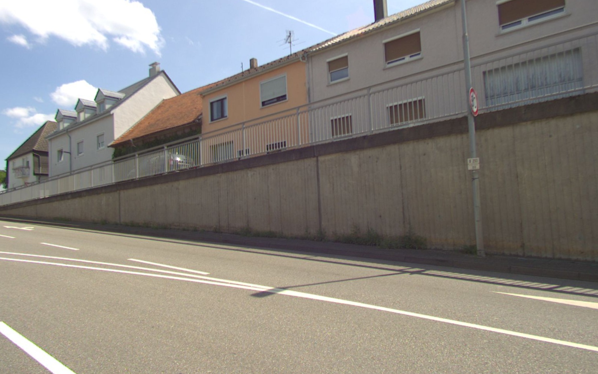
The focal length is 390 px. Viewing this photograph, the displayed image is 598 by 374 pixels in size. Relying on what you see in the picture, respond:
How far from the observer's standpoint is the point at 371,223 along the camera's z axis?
1026cm

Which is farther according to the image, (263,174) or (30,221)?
(30,221)

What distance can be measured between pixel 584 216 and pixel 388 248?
387cm

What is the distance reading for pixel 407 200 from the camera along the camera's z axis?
972 cm

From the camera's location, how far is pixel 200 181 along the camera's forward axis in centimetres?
1475

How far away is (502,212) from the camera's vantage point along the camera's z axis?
8.45 metres

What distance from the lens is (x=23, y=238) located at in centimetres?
1470

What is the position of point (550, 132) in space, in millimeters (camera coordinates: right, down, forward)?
(4935, -1041, 7956)

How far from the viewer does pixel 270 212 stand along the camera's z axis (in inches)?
492

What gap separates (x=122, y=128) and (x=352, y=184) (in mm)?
28667

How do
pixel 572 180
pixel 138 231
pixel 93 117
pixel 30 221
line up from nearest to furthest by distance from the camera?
pixel 572 180 → pixel 138 231 → pixel 30 221 → pixel 93 117

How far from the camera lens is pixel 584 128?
7.65 meters

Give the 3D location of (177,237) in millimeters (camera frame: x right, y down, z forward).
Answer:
(-4365, 1765, 13682)

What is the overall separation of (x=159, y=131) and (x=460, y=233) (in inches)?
952

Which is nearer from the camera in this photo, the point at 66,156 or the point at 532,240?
the point at 532,240

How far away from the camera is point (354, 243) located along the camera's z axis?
10434 mm

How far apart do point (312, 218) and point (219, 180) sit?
4380mm

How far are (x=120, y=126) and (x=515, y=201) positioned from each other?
3232 cm

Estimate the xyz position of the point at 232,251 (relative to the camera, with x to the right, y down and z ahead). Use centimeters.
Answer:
(-183, 172, 1053)

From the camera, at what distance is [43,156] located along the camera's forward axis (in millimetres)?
43120

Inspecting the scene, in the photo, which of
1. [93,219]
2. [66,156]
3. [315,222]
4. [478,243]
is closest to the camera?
[478,243]

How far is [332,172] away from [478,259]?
4.44 m

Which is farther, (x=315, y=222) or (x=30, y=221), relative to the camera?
(x=30, y=221)
